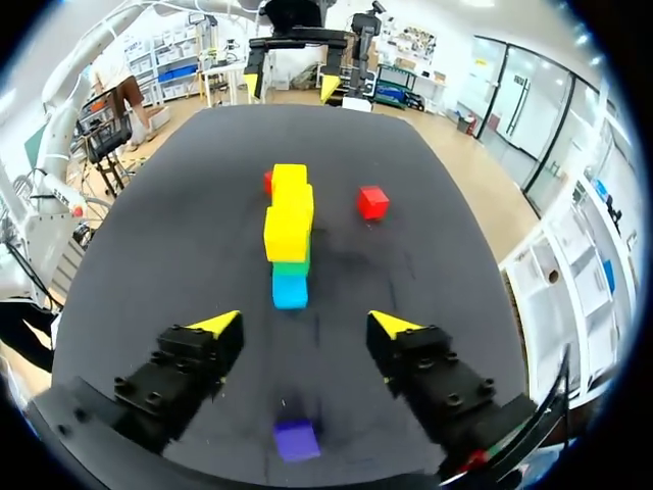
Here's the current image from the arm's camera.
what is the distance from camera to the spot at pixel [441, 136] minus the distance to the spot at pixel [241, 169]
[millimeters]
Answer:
Approx. 2299 mm
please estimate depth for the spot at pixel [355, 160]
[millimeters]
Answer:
Approx. 380 mm
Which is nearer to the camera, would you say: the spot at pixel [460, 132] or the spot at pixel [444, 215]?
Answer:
The spot at pixel [444, 215]
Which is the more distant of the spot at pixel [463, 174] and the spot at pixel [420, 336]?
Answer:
The spot at pixel [463, 174]
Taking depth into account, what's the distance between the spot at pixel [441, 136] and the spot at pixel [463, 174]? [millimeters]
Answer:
Approx. 1084 mm
